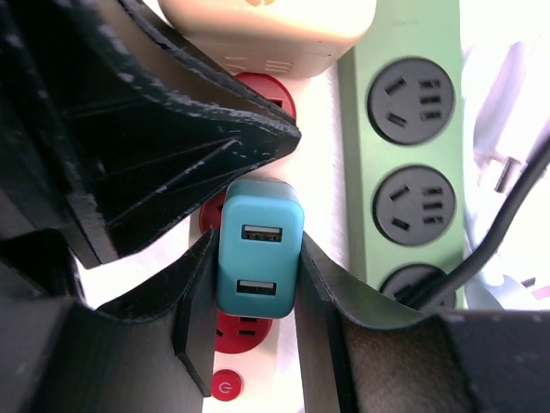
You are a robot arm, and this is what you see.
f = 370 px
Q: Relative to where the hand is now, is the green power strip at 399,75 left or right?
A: right
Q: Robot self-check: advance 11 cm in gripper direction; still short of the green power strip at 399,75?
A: no
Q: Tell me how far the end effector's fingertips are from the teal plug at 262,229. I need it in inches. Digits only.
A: 1.3
